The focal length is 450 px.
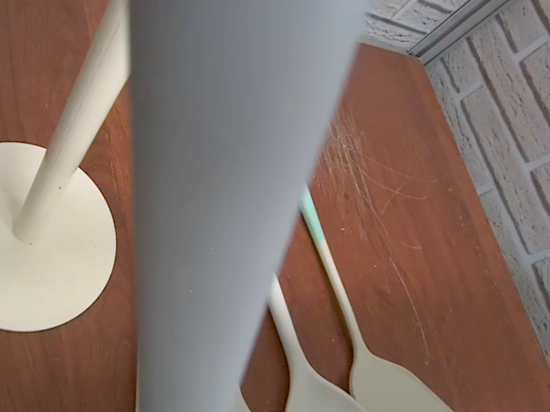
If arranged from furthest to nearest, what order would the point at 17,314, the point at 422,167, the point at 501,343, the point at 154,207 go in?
the point at 422,167 → the point at 501,343 → the point at 17,314 → the point at 154,207

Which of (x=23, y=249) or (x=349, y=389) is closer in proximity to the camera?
(x=23, y=249)

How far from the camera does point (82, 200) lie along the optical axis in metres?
0.34

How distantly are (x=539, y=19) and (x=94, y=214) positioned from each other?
68.2 centimetres

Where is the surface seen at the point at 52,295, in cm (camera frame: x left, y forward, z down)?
(16.2, 29.9, 6.1)

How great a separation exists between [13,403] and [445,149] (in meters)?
0.68

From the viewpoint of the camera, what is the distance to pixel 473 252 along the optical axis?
694 mm

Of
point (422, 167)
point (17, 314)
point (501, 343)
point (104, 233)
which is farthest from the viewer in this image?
point (422, 167)

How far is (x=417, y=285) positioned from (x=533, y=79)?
35.5cm

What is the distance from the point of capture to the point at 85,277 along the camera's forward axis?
1.048 ft

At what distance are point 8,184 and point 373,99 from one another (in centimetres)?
52.0

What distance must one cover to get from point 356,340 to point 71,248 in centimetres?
28.6

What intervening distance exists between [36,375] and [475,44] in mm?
772

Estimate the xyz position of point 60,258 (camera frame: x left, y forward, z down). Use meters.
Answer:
(0.161, 0.313, 0.037)

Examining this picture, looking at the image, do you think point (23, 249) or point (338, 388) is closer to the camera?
point (23, 249)

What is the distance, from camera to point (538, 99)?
74.5 centimetres

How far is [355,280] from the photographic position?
516 millimetres

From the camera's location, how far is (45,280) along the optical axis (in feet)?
0.98

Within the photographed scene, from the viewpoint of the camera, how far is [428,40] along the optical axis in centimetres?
83.3

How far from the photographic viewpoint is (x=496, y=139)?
783 millimetres

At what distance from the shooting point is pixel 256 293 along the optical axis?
0.166 feet

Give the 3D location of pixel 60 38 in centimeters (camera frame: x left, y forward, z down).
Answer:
(19.9, 39.4, -14.5)

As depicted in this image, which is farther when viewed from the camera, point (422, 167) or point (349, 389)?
point (422, 167)
